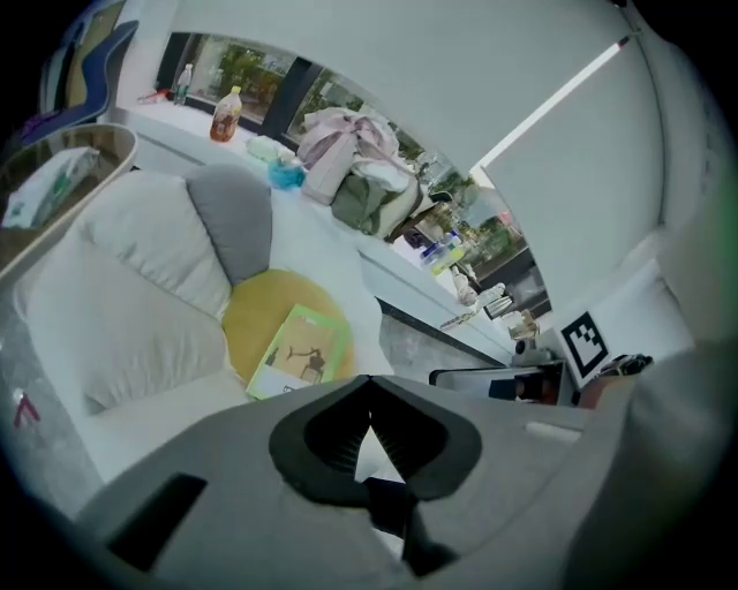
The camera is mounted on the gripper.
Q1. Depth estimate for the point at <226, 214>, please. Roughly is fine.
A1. 0.34 metres, roughly.

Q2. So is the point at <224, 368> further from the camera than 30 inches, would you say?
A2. Nope.

